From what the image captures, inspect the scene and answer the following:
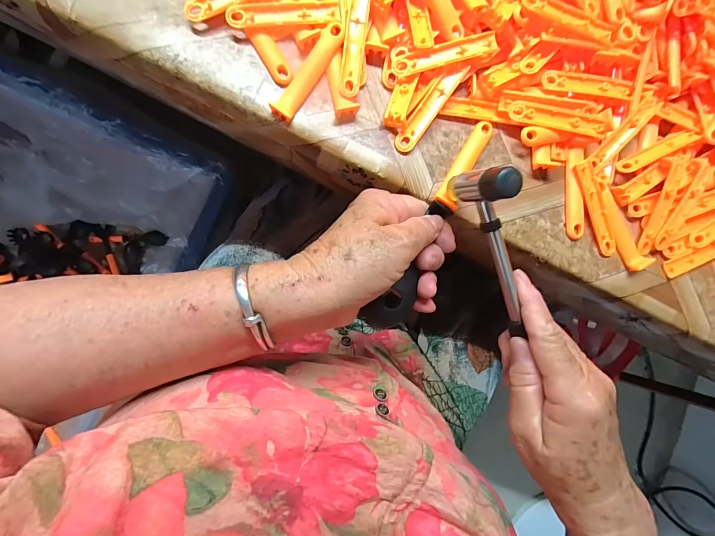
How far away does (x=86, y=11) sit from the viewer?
0.732 ft

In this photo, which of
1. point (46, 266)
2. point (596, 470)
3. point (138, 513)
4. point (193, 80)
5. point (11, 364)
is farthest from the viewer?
point (46, 266)

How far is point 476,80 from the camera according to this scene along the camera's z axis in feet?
0.852

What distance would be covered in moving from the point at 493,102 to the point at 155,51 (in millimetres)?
235

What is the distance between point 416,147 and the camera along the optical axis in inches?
10.17

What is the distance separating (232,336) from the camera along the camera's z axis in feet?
0.645

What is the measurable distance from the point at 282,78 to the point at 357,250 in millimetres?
138

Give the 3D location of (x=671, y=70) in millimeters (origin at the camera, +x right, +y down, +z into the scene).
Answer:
(240, -152, 271)

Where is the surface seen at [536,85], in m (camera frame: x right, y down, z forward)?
(0.135, -0.138, 0.266)

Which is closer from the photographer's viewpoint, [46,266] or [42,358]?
[42,358]

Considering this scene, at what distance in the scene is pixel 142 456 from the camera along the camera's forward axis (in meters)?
0.147

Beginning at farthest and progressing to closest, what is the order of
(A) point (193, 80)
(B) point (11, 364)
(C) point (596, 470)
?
1. (A) point (193, 80)
2. (C) point (596, 470)
3. (B) point (11, 364)

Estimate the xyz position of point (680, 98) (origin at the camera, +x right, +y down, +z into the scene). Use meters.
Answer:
(0.266, -0.140, 0.292)

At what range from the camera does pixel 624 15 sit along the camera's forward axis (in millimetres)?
254

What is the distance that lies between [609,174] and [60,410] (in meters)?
0.394

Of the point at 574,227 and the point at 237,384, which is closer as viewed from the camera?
the point at 237,384

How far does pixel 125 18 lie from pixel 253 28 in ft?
0.265

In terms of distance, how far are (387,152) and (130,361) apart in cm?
20.4

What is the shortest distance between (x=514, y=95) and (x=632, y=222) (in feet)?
0.468

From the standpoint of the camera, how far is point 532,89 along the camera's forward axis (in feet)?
0.874

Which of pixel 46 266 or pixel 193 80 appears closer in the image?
pixel 193 80

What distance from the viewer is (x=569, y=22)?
0.247 meters

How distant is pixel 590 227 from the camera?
27.7 centimetres
